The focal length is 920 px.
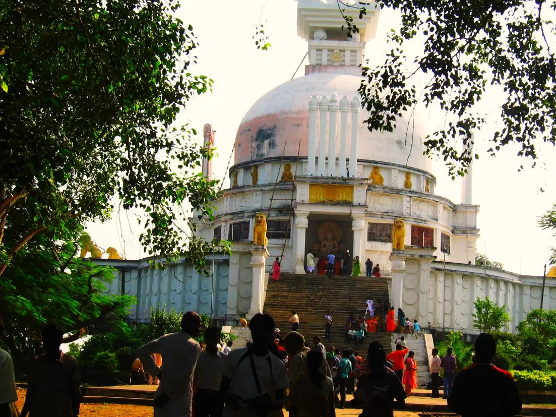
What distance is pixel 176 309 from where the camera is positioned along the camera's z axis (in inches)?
1503

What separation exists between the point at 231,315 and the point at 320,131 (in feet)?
30.4

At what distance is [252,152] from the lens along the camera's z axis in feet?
146

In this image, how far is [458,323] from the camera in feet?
125

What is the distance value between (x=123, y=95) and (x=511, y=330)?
32292 millimetres

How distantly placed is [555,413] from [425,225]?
23.0 metres

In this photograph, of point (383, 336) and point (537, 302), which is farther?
point (537, 302)

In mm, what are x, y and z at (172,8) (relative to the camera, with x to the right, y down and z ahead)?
(-1596, -3011, 13849)

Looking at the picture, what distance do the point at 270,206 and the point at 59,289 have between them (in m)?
15.1

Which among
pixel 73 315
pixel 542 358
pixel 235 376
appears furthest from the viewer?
pixel 542 358

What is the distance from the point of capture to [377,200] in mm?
41108

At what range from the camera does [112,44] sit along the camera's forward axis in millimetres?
12193

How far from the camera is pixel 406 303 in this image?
34345mm

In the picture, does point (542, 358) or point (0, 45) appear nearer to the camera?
point (0, 45)

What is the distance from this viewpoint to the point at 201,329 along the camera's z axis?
30525 mm

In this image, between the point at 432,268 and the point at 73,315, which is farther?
the point at 432,268

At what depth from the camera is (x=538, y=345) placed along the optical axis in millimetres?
32528

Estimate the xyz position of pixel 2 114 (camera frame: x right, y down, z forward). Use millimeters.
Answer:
(-2864, -980, 9591)

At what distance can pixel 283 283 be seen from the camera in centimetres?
3298

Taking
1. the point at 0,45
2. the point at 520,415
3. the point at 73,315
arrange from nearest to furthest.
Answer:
1. the point at 0,45
2. the point at 520,415
3. the point at 73,315

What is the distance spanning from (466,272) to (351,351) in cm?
2143

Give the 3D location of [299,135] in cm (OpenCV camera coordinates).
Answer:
(100, -344, 4322)

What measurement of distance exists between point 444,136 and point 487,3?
7.51 feet
